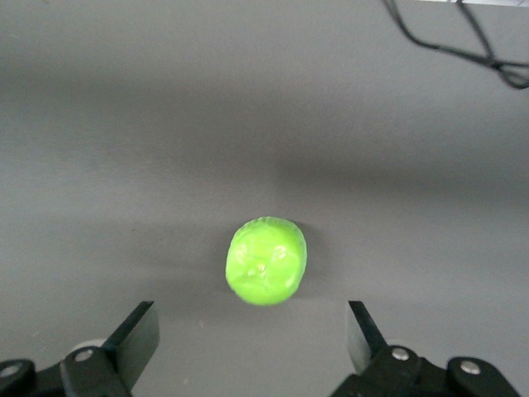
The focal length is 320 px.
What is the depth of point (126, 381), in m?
0.117
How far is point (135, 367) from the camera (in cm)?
12.6
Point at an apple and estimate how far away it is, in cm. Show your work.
Location: (266, 260)
Endpoints: (259, 305), (273, 216)
Size in the image = sqrt((273 - 259)**2 + (305 - 216)**2) = 90 px
Real size ~ 7.1 cm
Depth = focal length * real size / size in the image = 320 * 7.1 / 90 = 25.2 cm
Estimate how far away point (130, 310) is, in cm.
31.6
